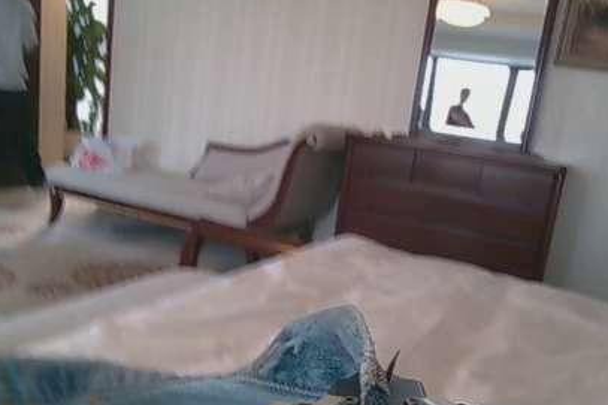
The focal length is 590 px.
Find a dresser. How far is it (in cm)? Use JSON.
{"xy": [447, 199], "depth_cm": 304.5}
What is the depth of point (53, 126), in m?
4.737
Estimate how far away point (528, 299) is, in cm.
136.6
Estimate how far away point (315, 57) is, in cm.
368.7
